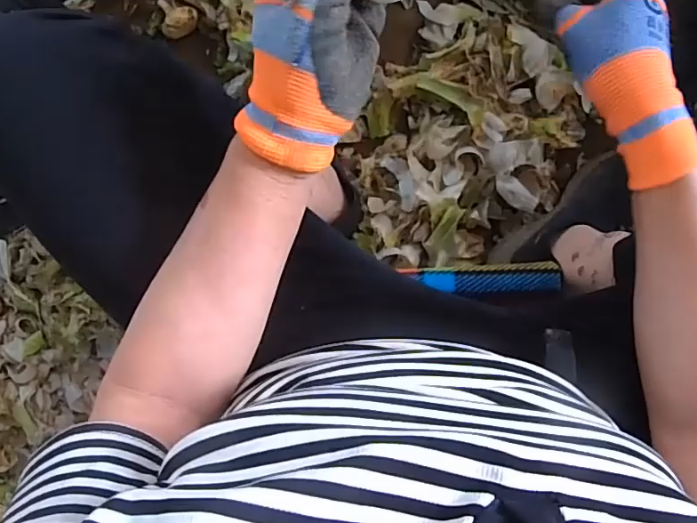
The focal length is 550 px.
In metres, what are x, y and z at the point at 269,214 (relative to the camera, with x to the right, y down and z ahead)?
(-0.045, -0.027, 0.309)

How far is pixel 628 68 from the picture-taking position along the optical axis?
0.26m

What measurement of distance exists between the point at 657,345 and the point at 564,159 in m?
0.35

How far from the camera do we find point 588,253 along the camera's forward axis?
50.9cm

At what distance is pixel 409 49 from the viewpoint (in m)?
0.63

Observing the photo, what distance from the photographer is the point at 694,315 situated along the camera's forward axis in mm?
280

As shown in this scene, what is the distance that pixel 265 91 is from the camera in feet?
0.91

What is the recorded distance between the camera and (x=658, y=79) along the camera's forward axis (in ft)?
0.85

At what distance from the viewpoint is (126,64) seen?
11.86 inches

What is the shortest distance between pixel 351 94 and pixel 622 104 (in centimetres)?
15.3

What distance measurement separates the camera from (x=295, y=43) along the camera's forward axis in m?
0.26

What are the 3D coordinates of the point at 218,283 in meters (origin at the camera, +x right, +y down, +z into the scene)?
(-0.075, 0.013, 0.310)

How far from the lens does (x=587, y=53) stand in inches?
10.68

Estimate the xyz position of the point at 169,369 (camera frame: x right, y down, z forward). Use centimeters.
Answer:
(-10.8, 6.4, 31.1)
